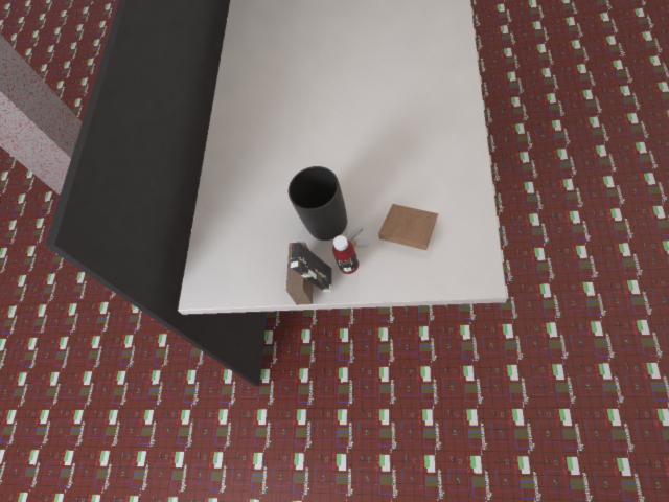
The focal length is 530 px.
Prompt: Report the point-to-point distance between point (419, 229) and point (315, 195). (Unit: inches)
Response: ~11in

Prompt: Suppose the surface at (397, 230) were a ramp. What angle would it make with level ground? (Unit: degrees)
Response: ~16°

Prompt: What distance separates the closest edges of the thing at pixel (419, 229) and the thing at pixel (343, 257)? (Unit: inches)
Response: ~3in

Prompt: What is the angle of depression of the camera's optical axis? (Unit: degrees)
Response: ~62°

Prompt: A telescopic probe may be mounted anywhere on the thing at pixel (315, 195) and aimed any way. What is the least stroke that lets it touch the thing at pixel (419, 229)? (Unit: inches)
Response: ~3in

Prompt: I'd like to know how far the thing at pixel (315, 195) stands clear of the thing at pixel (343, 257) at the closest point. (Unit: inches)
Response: ~2in

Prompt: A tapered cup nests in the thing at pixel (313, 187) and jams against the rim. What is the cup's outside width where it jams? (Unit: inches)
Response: ~4in

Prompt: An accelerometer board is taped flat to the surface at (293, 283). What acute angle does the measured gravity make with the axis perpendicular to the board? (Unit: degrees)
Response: ~1°

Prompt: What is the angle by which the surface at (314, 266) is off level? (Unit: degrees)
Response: ~73°

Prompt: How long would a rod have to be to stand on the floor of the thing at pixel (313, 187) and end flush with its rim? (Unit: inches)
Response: ~6in

